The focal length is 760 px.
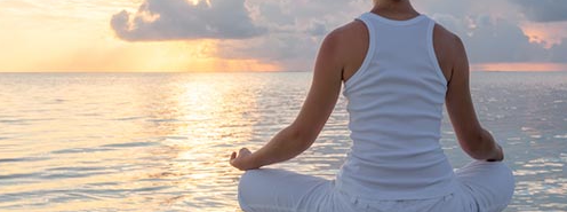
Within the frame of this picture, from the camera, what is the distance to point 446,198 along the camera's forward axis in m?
4.20

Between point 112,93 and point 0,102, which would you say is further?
point 112,93

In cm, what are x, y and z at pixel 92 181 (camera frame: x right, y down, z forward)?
(-356, 140, 1425)

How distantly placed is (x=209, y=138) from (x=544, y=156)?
35.1 ft

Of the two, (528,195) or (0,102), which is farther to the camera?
(0,102)

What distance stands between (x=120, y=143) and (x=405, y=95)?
18.6 meters

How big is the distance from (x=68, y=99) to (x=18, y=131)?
35679 mm

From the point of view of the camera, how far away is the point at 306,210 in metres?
4.43

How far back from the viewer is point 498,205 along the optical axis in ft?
15.1

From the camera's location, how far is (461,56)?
159 inches

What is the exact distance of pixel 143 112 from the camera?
1566 inches

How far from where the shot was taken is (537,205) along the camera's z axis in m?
11.5

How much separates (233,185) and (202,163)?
355 cm

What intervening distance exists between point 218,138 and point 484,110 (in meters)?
19.3

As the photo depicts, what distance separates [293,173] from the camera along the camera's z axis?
4.54 metres

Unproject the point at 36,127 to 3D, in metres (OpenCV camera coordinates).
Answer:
(-9.02, 0.79, 27.95)

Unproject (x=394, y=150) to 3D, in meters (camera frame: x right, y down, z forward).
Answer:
(0.59, 0.23, 4.01)

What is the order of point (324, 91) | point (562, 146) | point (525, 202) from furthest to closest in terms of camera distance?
1. point (562, 146)
2. point (525, 202)
3. point (324, 91)

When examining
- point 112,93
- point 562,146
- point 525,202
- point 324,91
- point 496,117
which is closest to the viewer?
point 324,91

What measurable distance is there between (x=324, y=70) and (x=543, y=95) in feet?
206

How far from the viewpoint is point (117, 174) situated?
50.1ft

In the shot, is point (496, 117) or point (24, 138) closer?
point (24, 138)

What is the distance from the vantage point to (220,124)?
3133cm
